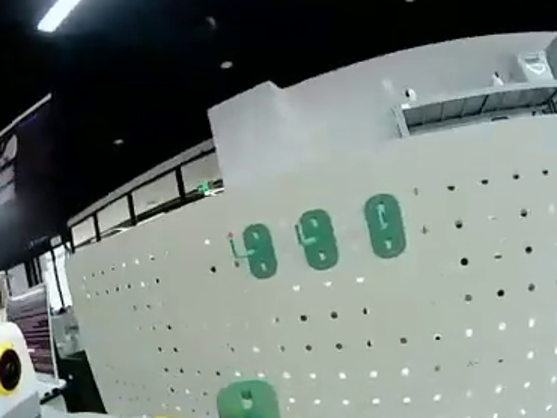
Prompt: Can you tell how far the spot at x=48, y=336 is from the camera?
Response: The distance between the lens and the spot at x=48, y=336 is 55.3 centimeters.

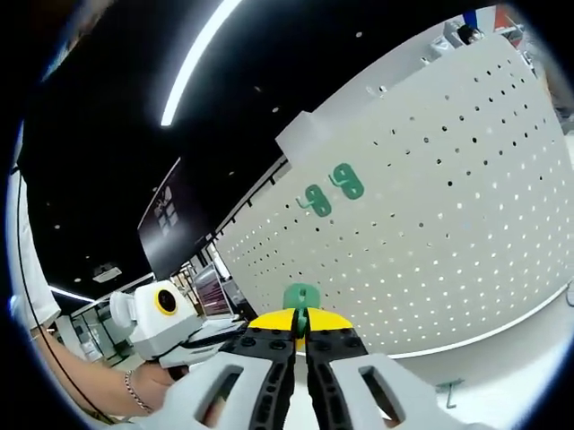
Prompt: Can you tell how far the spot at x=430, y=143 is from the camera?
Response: The distance between the lens and the spot at x=430, y=143 is 14.9 centimeters.

